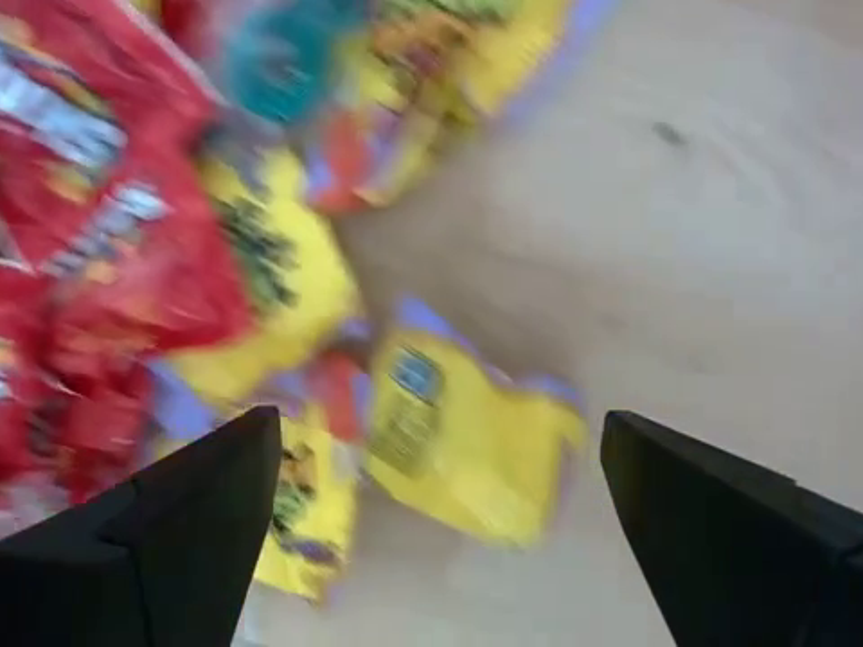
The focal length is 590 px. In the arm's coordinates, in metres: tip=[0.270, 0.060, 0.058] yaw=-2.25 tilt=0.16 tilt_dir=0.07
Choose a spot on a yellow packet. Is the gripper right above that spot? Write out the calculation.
Yellow packet: pixel (464, 441)
Spot straight below the gripper: (451, 357)
Error right in the picture ~ 0.005 m
Error up in the picture ~ -0.022 m
Picture right, in the arm's axes = (cos(yaw), sin(yaw)) = (cos(-2.25), sin(-2.25)) = (-0.628, -0.778)
Picture up, in the arm's axes = (-sin(yaw), cos(yaw)) = (0.778, -0.628)
Move = error right * picture right + error up * picture up = 0.005 * (-0.628, -0.778) + (-0.022) * (0.778, -0.628) = (-0.020, 0.010) m
Goal = tip + move = (0.270, 0.060) + (-0.020, 0.010) = (0.250, 0.070) m
Length of the move = sqrt((-0.020)**2 + 0.010**2) = 0.022 m
Lined up (within 0.02 m)? 0.022 >= 0.02, so no
